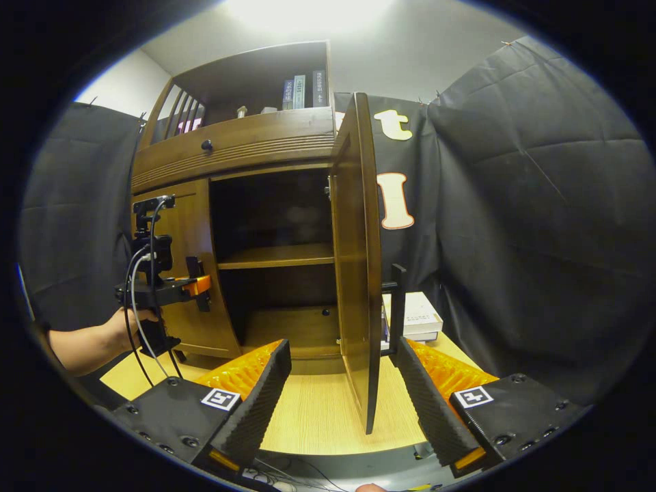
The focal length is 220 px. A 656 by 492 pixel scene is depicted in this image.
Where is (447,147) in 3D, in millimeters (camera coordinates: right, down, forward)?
(612, -592, 910)

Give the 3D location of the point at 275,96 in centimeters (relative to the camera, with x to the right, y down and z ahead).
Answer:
(-25.2, -75.8, 74.7)

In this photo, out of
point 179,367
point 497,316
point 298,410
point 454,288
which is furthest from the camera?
point 454,288

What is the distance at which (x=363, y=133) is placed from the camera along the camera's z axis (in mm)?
143

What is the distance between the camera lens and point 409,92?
40.51 inches

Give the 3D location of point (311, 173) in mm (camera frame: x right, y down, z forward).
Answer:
(-40, -194, 490)

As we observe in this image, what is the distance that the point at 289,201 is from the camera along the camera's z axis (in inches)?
32.81

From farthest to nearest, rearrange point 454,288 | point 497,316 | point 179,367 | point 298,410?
point 454,288 > point 497,316 > point 179,367 > point 298,410

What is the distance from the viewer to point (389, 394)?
41.9 centimetres

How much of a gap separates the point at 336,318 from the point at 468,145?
101.4cm

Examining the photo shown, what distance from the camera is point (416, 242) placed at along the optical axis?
3.606ft

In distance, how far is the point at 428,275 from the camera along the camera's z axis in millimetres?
1111

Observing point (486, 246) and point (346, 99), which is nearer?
point (486, 246)

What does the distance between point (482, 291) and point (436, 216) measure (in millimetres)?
529

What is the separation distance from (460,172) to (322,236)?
0.734m

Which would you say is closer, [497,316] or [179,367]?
[179,367]

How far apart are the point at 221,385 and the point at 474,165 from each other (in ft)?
3.491

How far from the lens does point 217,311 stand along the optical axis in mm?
479

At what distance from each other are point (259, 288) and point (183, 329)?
1.406 ft

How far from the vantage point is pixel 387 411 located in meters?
0.358

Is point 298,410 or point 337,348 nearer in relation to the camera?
point 298,410

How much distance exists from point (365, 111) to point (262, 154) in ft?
1.154

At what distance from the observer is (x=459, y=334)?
2.800ft
